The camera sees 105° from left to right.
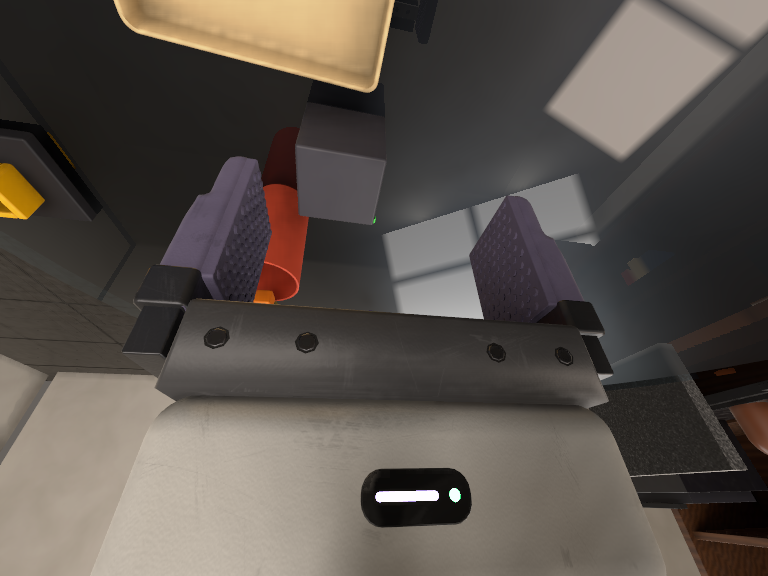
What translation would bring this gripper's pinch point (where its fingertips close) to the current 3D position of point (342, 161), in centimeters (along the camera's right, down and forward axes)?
(-2.8, -5.6, 7.7)

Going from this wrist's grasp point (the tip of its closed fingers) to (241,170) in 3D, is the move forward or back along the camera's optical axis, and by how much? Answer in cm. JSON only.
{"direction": "back", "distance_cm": 2.8}

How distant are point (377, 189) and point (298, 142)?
0.062 meters

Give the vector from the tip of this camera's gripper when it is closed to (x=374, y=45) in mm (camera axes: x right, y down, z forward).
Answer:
(-5, -131, 71)

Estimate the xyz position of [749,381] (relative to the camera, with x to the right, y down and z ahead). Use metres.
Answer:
(2.305, 0.590, 1.874)

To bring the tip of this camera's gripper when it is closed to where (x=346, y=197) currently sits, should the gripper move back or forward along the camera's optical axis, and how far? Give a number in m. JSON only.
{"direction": "forward", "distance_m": 0.101}

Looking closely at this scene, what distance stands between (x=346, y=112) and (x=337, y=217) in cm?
8.0

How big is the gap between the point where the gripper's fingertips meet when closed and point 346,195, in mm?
111

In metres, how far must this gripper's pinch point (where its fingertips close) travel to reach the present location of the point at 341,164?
0.100

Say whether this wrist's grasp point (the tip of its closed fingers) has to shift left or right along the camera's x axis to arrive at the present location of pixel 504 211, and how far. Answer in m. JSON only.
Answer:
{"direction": "right", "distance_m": 0.050}

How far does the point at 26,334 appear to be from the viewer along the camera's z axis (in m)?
2.172

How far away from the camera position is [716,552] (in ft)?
5.246

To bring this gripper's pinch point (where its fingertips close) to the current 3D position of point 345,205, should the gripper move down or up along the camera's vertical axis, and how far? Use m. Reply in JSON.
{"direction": "up", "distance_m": 0.034}

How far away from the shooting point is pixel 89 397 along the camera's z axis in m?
2.744

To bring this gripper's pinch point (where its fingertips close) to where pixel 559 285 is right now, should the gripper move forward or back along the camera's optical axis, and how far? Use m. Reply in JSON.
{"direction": "back", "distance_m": 0.033}

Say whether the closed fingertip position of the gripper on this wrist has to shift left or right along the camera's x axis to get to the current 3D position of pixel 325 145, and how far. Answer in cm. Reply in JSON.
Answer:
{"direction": "left", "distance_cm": 3.9}

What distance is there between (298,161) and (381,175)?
0.058 m

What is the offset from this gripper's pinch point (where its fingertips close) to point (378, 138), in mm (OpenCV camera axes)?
(-3, -79, 91)

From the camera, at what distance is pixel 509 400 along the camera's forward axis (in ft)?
0.212

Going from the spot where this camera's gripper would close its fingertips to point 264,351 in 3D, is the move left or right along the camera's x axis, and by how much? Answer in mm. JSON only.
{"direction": "left", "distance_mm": 23}
